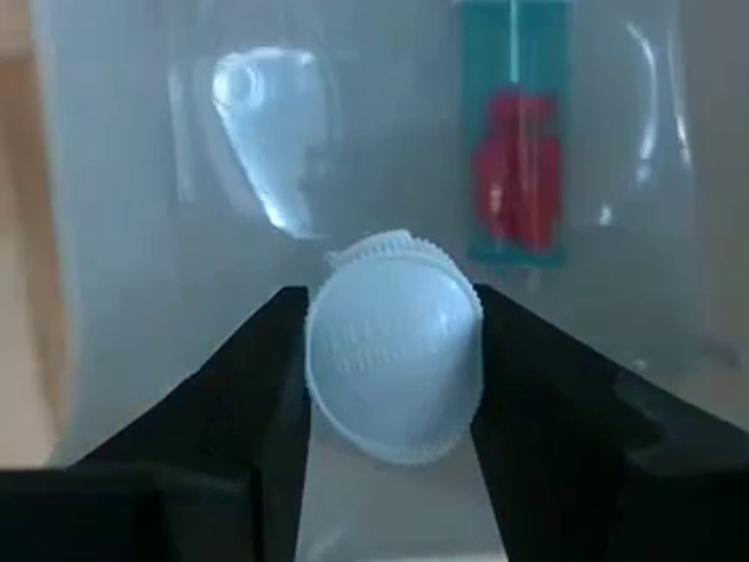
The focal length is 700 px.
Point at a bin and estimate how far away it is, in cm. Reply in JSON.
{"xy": [132, 167], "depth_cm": 14.0}
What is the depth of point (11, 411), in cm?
17.6
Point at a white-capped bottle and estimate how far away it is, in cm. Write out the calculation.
Location: (392, 348)
Edge pixels: (393, 230), (393, 463)
Size in pixels = 463 - 230 = 233 px
True size ~ 3.1 cm
Distance = focal length * true size / size in pixels = 700 * 3.1 / 233 = 9.3 cm
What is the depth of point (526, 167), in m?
0.143
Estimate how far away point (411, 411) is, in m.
0.090
